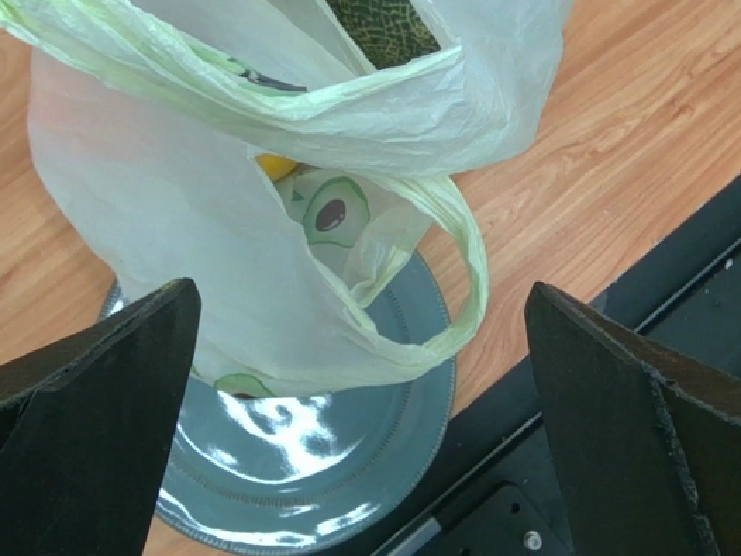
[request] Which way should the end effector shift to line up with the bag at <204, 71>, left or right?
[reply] left
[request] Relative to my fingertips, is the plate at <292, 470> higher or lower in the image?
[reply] lower
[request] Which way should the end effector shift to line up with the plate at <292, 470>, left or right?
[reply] left
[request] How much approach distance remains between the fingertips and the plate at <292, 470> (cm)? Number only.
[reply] 3.9
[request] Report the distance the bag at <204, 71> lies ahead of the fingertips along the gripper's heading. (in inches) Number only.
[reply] 0.6
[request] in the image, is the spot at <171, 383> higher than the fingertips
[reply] no
